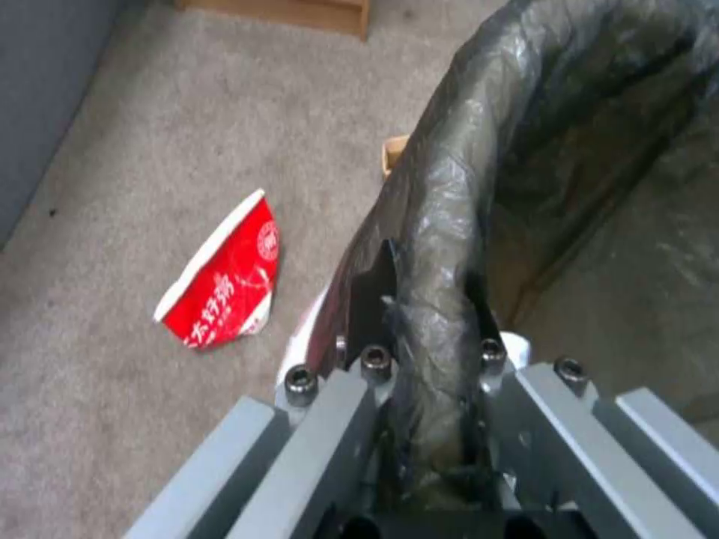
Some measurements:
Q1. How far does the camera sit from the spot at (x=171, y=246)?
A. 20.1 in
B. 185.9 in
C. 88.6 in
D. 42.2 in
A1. A

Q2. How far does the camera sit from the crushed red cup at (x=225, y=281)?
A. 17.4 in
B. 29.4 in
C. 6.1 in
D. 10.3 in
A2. A

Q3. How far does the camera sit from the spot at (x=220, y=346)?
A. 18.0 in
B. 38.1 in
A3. A

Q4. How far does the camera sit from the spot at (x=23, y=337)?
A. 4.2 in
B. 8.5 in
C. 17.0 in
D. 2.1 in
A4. C

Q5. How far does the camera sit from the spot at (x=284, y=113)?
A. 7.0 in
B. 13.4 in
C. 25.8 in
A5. C

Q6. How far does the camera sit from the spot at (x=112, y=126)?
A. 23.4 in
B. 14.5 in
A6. A

